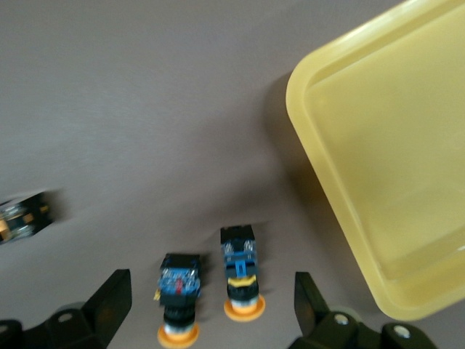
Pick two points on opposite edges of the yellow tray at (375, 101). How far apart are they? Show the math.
True span: about 23.6 cm
Edges: (375, 19), (375, 299)
Span in the image = 299 - 19 = 280 px
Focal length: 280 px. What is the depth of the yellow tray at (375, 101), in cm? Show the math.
Distance = focal length * true span / span in the image = 280 * 23.6 / 280 = 23.6 cm
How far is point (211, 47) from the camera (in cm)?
23.2
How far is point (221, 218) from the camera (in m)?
0.263
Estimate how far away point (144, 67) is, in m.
0.232
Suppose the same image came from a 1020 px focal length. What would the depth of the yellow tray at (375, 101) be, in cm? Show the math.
Distance = focal length * true span / span in the image = 1020 * 23.6 / 280 = 86.0 cm
